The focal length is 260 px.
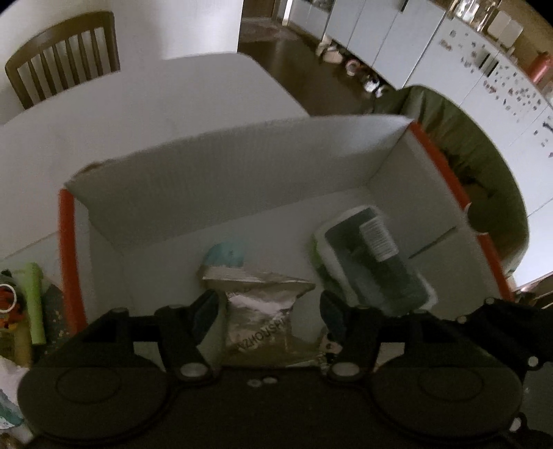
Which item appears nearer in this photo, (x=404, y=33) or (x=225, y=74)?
(x=225, y=74)

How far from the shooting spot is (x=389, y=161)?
0.264m

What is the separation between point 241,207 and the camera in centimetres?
23.2

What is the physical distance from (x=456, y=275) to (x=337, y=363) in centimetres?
22.7

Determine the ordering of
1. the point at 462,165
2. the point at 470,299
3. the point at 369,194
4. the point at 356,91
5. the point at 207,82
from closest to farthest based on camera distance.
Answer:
the point at 470,299 → the point at 369,194 → the point at 207,82 → the point at 462,165 → the point at 356,91

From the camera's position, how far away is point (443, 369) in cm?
5.0

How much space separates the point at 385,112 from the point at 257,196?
1.656 feet

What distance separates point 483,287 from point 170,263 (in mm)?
293

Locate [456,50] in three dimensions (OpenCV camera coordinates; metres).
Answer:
(1.116, -1.120, 0.945)

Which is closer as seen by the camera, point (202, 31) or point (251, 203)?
point (251, 203)

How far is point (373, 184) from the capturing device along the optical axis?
0.968ft

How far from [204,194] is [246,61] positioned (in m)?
0.327

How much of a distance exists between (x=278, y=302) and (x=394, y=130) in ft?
0.645

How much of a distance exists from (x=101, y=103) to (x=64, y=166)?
0.124 m

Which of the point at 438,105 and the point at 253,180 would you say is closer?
the point at 253,180

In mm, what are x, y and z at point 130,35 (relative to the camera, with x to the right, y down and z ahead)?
(-571, -805, 676)

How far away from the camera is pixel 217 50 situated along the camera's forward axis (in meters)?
0.968

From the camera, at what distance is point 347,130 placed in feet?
0.652

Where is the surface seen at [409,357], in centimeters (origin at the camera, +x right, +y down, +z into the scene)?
(3.8, 3.4, 5.9)

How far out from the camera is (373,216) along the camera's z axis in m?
0.208

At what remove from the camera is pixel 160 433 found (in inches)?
1.46

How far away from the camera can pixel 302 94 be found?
157.4 centimetres

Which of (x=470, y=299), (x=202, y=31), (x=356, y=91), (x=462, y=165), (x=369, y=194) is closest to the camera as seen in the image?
(x=470, y=299)
